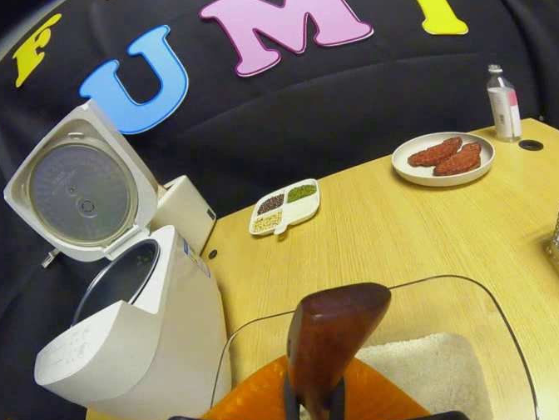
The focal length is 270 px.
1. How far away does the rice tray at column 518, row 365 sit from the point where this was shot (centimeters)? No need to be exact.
The camera is 12 cm from the rice tray at column 518, row 365.
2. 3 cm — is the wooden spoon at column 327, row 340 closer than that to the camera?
No.
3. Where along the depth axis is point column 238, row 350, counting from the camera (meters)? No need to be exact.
0.30 m, roughly.
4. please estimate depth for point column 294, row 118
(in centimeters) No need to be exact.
About 64 cm from the camera.
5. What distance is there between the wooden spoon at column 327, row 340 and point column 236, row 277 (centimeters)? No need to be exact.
Somewhere around 40 cm.
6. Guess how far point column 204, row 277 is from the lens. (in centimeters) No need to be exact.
The camera is 35 cm from point column 204, row 277.
